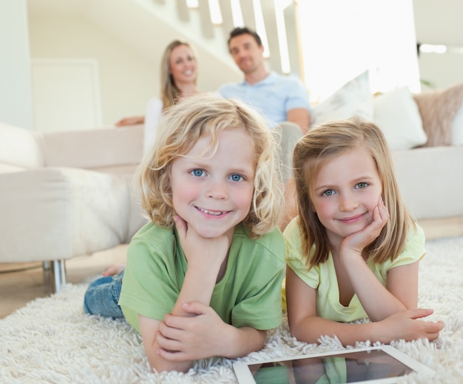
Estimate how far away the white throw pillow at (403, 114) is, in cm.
244.1
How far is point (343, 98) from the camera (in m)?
2.457
